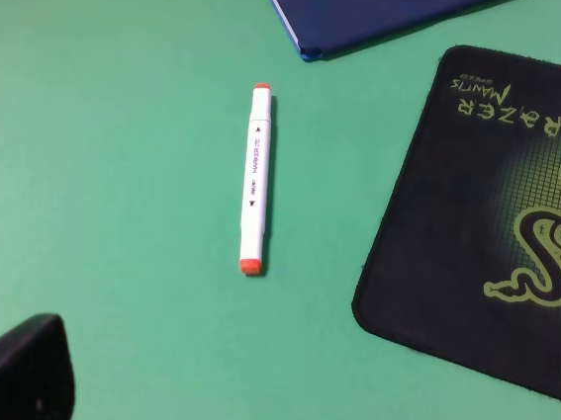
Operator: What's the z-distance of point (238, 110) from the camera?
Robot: About 464 millimetres
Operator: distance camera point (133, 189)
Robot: About 435 millimetres
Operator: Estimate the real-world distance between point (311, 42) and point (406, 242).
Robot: About 185 millimetres
